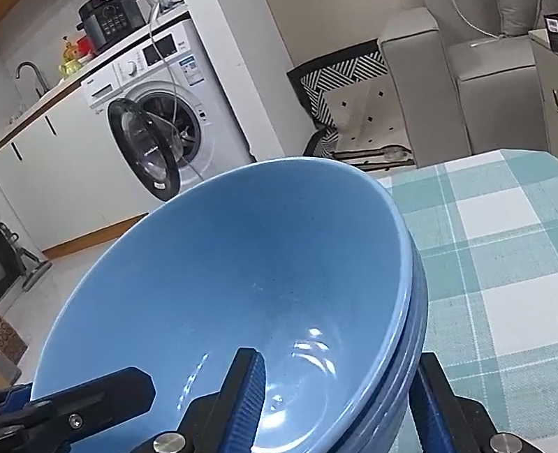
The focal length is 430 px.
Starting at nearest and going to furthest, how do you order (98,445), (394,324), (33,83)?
(394,324), (98,445), (33,83)

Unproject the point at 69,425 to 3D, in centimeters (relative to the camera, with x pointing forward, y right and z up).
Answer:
(12.4, -7.5, -6.6)

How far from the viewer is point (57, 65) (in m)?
2.364

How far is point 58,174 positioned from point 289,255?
7.762 feet

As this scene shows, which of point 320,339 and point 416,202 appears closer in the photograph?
point 320,339

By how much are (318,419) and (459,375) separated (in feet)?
0.497

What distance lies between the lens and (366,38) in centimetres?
184.2

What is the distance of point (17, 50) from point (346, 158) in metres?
2.370

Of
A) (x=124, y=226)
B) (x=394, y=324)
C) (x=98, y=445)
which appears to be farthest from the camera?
(x=124, y=226)

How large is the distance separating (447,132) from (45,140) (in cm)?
199.3

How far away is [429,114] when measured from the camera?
48.24 inches

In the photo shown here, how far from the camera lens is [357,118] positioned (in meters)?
2.068

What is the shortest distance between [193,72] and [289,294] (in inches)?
60.46

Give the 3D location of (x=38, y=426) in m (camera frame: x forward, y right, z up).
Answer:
(0.111, -0.080, -0.061)

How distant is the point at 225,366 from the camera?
20.4cm

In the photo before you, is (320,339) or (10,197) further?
(10,197)

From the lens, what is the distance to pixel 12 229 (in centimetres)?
243.5

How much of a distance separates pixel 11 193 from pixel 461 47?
8.643 feet

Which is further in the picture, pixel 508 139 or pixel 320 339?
pixel 508 139

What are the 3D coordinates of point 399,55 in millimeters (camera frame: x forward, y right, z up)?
(1135, 335, 501)

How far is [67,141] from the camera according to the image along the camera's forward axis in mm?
2018

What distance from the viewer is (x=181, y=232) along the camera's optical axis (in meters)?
0.218

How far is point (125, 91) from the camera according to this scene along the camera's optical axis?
1.661 meters
